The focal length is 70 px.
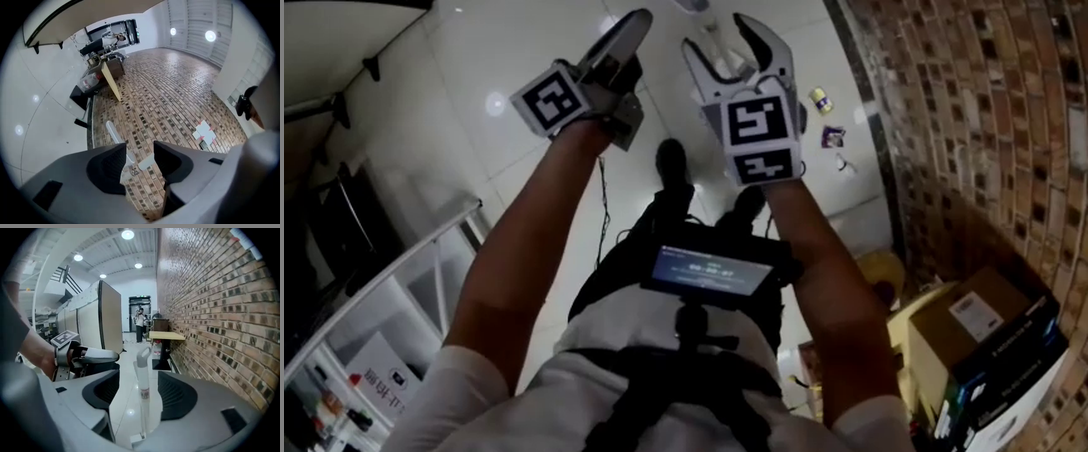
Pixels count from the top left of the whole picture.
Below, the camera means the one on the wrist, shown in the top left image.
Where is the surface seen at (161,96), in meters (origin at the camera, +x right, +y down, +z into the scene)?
(0.345, -0.239, 1.063)

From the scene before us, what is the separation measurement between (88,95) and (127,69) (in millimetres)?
1467

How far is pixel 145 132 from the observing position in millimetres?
778

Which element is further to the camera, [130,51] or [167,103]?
[130,51]

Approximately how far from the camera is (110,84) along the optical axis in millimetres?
904

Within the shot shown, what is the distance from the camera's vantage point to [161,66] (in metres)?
1.753

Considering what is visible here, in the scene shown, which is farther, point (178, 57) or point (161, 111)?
point (178, 57)

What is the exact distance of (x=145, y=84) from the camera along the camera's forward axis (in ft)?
4.272

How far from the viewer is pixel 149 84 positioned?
1.299m

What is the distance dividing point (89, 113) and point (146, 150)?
1.193 meters

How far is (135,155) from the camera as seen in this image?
646 mm

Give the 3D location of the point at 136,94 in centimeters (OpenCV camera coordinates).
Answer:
(-7.6, -28.3, 117.6)

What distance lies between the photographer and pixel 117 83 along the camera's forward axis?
1533mm

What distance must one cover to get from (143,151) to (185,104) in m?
0.870

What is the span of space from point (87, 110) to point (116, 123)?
75.6 cm

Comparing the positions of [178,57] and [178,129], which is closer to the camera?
[178,129]

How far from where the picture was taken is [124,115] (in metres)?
0.960
